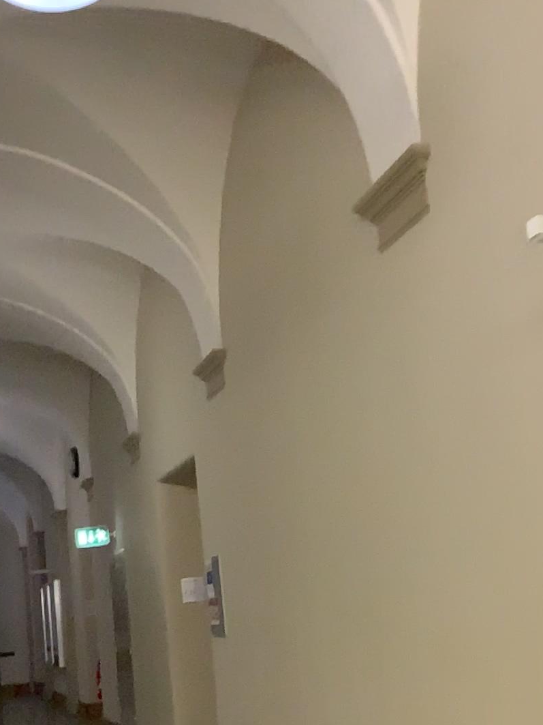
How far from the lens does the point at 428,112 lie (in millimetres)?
4557

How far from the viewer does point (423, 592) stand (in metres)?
4.62

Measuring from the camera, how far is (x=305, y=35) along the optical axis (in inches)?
198

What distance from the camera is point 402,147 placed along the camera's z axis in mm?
4773

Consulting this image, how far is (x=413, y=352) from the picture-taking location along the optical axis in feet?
15.5

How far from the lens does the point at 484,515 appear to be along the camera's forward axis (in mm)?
4114
